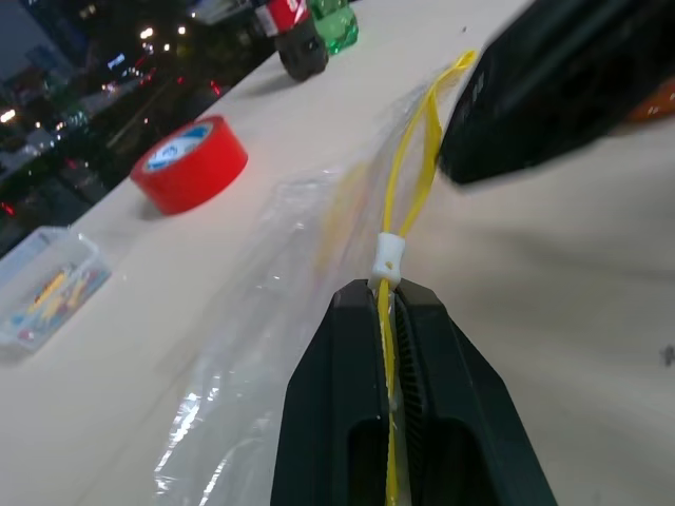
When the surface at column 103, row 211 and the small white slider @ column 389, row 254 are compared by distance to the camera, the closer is the small white slider @ column 389, row 254.
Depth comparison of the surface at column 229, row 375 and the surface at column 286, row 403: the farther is the surface at column 229, row 375.
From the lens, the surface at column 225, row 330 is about twenty-four centimetres away.
